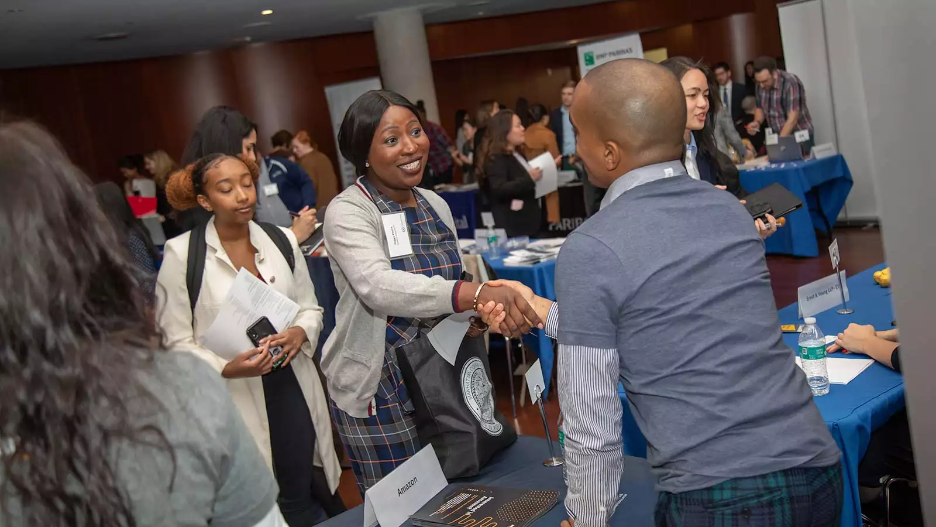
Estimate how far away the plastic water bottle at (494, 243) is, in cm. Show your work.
Opposite edges: (492, 227), (494, 258)
Actual size ≈ 19.9 cm
Apparent size = √((494 − 492)² + (258 − 227)²) = 31 px
Focal length ≈ 820 px
Distance from the camera = focal length × actual size ÷ apparent size = 820 × 19.9 ÷ 31 = 526.4 cm
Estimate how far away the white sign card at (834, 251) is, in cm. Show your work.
Opposite edges: (833, 238), (838, 269)
Actual size ≈ 10.0 cm
Apparent size = √((838 − 833)² + (269 − 238)²) = 31 px
Distance from the camera = focal length × actual size ÷ apparent size = 820 × 10.0 ÷ 31 = 264.5 cm
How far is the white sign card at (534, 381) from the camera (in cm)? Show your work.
Opposite edges: (539, 359), (532, 403)
Actual size ≈ 10.3 cm
Apparent size = √((539 − 532)² + (403 − 359)²) = 45 px
Distance from the camera = focal length × actual size ÷ apparent size = 820 × 10.3 ÷ 45 = 187.7 cm
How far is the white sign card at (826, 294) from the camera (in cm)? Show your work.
Opposite edges: (797, 304), (847, 284)
Actual size ≈ 17.4 cm
Apparent size = √((847 − 797)² + (304 − 284)²) = 54 px
Distance from the camera = focal length × actual size ÷ apparent size = 820 × 17.4 ÷ 54 = 264.2 cm
